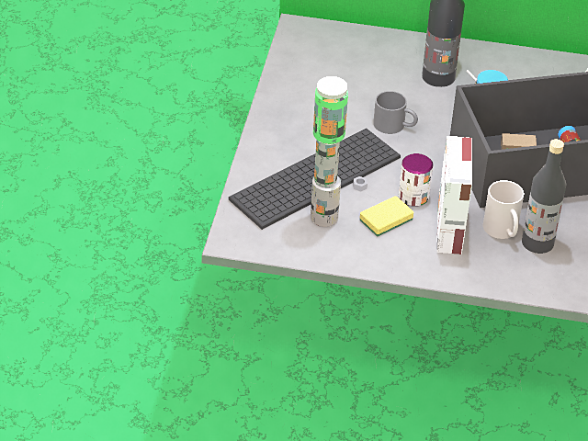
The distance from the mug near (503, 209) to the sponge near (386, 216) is 0.27 m.
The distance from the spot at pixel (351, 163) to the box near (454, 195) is 0.39 m.
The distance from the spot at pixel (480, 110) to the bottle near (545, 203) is 0.43 m.
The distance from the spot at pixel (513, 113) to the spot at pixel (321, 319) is 0.83 m.
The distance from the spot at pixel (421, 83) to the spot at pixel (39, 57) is 1.59 m.
